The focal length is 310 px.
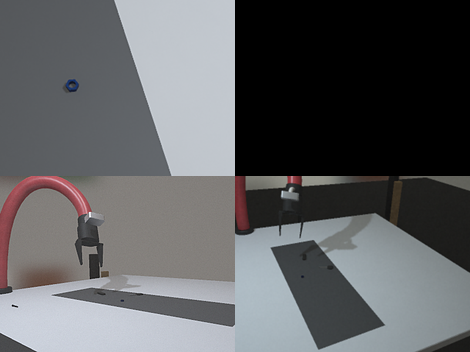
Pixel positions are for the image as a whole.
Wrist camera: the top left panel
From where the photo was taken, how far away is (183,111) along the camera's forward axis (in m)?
0.274

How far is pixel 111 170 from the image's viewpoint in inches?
9.77

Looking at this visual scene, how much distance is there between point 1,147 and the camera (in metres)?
0.251

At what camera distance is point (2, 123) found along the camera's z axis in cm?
25.9

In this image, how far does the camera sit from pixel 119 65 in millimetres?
288

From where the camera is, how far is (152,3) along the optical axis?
12.69 inches
